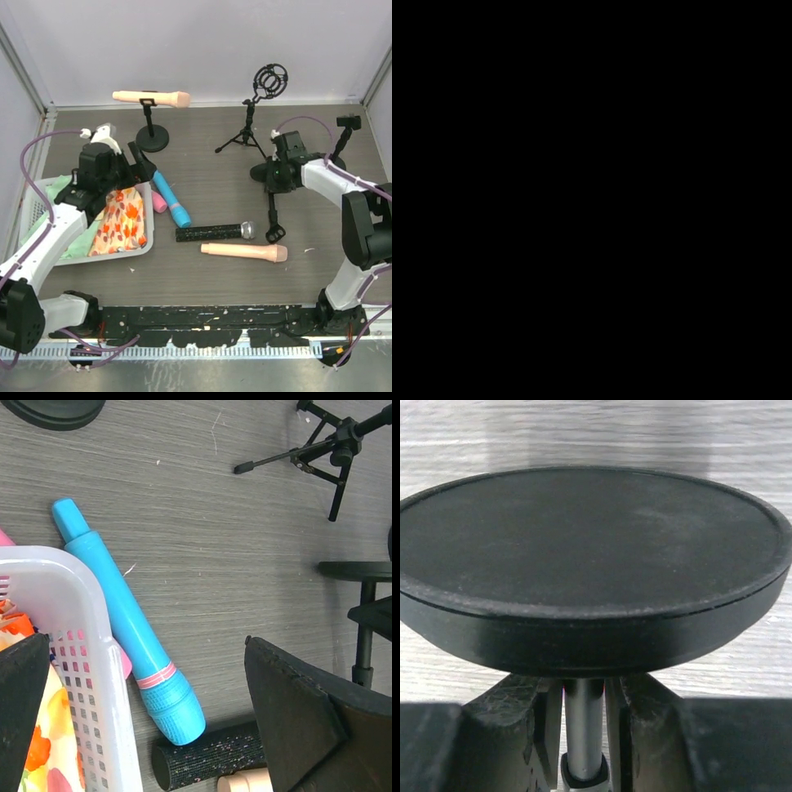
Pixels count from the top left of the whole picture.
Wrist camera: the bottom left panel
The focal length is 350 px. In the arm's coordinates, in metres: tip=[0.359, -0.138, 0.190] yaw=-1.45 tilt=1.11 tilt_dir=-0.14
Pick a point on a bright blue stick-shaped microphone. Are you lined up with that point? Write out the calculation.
Bright blue stick-shaped microphone: pixel (124, 621)
Spot straight below the gripper: (93, 645)
Error right in the image ≈ 0.048 m
Error up in the image ≈ 0.024 m
Image right, in the arm's axes = (cos(yaw), sin(yaw)) = (cos(-1.45), sin(-1.45)) = (0.121, -0.993)
Image up, in the arm's axes = (-sin(yaw), cos(yaw)) = (0.993, 0.121)
Move = error right × image right + error up × image up = 0.048 × (0.121, -0.993) + 0.024 × (0.993, 0.121) = (0.030, -0.045) m
Target = tip + move = (0.359, -0.138) + (0.030, -0.045) = (0.389, -0.183) m
Distance to move = √(0.030² + (-0.045)²) = 0.054 m
Lined up (within 0.02 m)? 0.054 ≥ 0.02, so no
